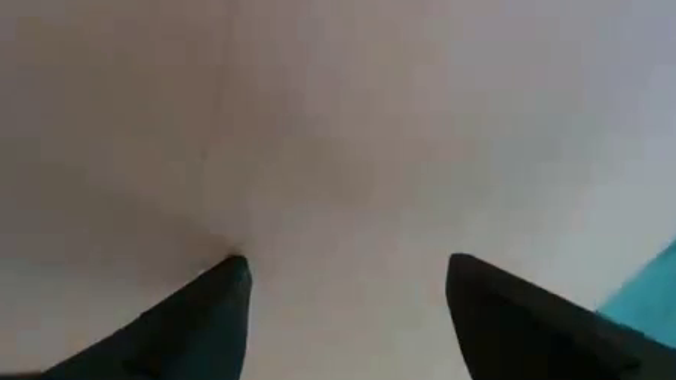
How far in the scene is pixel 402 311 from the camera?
0.14 metres

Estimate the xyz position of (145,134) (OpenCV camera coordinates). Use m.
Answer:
(-0.033, -0.009, 0.081)

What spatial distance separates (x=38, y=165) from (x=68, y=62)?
2.0 cm

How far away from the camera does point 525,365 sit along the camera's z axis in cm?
7.7

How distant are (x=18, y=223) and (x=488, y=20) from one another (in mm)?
94

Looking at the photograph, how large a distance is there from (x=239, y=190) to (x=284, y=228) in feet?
0.05

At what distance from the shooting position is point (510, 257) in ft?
0.47

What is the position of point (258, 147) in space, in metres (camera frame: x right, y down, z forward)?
(-0.015, -0.008, 0.090)

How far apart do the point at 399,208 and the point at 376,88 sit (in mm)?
34

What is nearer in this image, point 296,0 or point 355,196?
point 296,0

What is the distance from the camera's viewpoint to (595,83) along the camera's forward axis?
112 millimetres

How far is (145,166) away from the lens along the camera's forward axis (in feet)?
0.28

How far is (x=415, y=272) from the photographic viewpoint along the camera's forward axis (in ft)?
0.44

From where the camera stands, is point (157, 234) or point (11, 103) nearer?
point (11, 103)

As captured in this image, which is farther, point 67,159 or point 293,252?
point 293,252

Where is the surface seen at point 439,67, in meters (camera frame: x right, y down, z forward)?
(0.019, -0.023, 0.094)

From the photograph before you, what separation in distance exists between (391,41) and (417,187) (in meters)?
0.04

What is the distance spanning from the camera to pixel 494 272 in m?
0.10

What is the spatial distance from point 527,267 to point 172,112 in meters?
0.12

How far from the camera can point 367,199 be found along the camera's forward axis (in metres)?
0.11

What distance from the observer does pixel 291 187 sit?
99 millimetres
